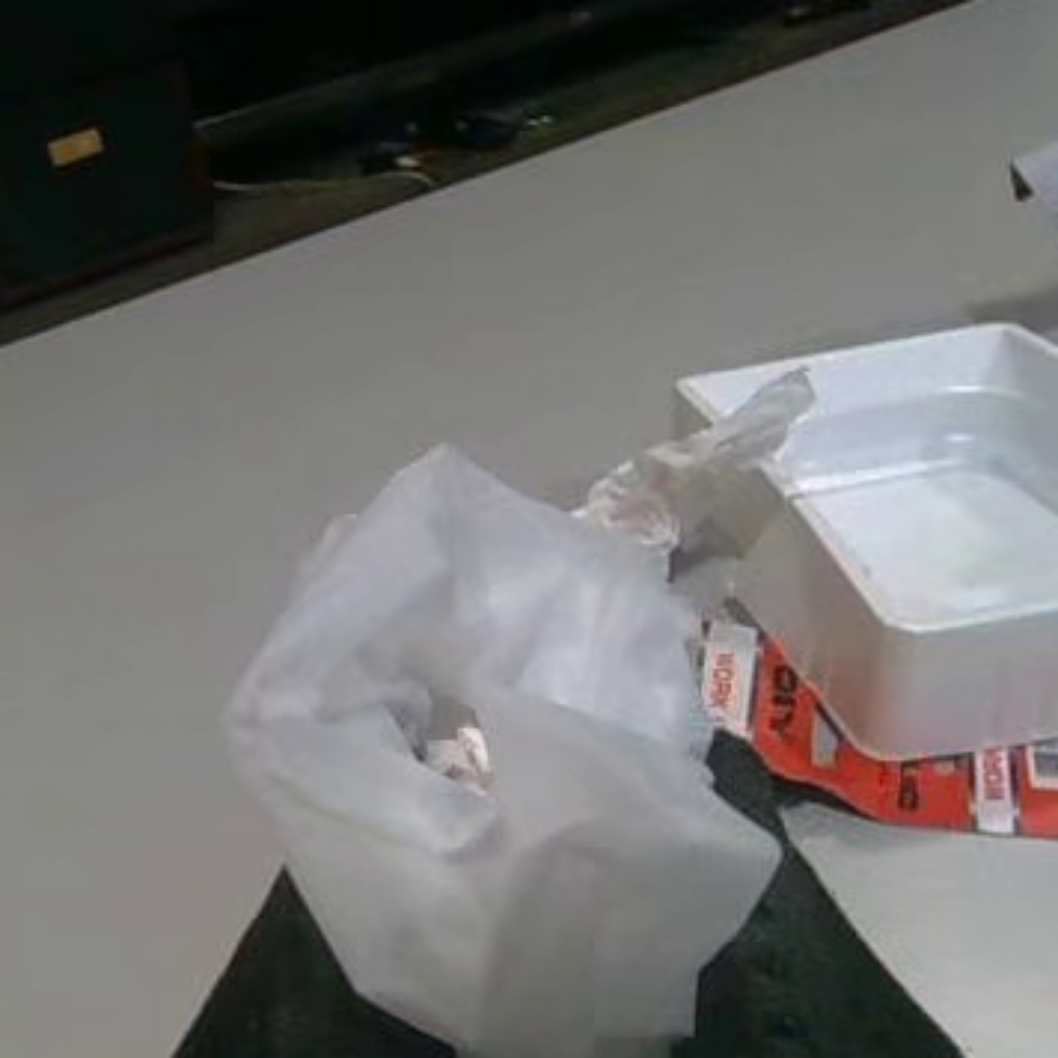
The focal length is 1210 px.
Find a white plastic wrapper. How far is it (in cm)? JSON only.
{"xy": [533, 904], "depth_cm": 6.2}
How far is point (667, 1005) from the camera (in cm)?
6.5
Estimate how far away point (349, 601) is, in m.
0.076
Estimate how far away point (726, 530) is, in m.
0.296
